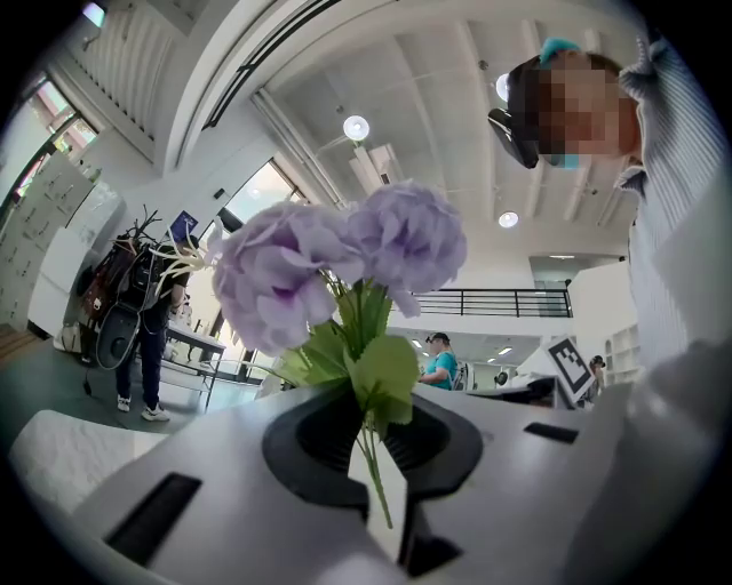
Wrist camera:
Prompt: Order the point at [275, 176] and the point at [355, 157] by distance to the camera: which is closest?
Response: The point at [275, 176].

Prompt: Along the viewing direction, how far away is the point at [487, 201] (m)?
Response: About 4.65 m.

Prompt: depth of the point at [459, 199]
In m, please.
Response: About 4.97 m.

